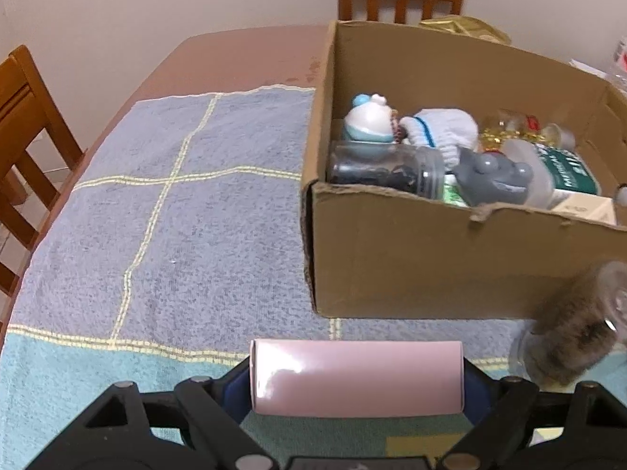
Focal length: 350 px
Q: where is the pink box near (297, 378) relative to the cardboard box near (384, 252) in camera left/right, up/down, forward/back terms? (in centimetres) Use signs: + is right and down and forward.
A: [-3.2, 4.6, -3.3]
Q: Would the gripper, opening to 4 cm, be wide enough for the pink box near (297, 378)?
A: yes
